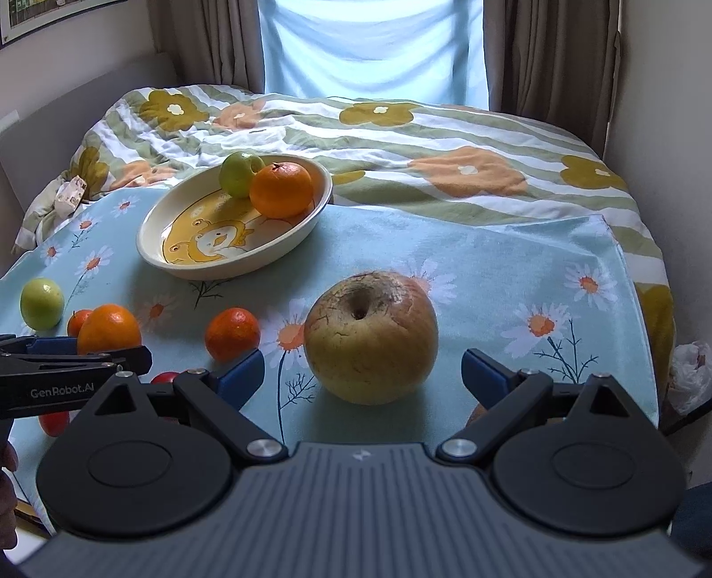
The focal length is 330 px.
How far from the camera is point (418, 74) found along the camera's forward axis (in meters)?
1.326

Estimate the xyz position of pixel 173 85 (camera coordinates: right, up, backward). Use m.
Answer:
(-1.029, 1.042, -1.399)

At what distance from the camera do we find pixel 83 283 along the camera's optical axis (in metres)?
0.279

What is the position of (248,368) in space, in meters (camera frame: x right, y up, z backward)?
(-0.040, -0.034, -0.112)

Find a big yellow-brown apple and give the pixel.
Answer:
(372,336)

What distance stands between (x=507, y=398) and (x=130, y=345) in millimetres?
229

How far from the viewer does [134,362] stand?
16.1cm

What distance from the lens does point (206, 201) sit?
1.165 ft

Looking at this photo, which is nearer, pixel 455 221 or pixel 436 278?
pixel 436 278

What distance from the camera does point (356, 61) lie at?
136.1 centimetres

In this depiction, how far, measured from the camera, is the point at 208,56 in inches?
51.62

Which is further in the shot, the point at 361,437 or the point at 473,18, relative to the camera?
the point at 473,18

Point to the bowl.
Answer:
[178,262]

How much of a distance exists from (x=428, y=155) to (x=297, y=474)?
0.872 meters

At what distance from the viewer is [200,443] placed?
5.4 cm

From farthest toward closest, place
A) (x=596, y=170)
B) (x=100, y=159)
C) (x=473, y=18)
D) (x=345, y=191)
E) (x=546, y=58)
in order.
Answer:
1. (x=473, y=18)
2. (x=546, y=58)
3. (x=100, y=159)
4. (x=596, y=170)
5. (x=345, y=191)

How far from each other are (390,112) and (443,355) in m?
1.023

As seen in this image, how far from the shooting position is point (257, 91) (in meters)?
1.541

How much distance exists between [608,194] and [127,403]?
0.889 meters
